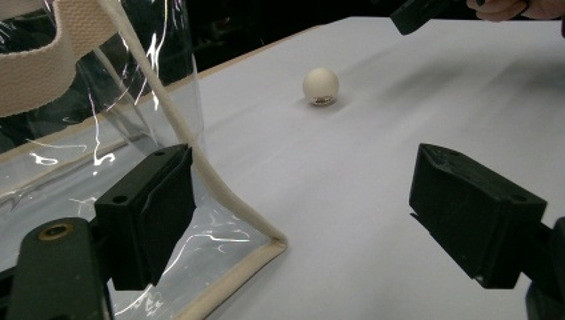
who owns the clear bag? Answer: Can't tell who owns it from the photo.
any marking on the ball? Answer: Small dark print near the bottom
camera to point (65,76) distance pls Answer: 12.9 centimeters
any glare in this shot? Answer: Yes, there are bright reflections on the clear plastic at the left.
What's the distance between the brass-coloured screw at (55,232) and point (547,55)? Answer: 50.6 centimeters
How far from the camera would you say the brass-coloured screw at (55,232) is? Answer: 6.4 centimeters
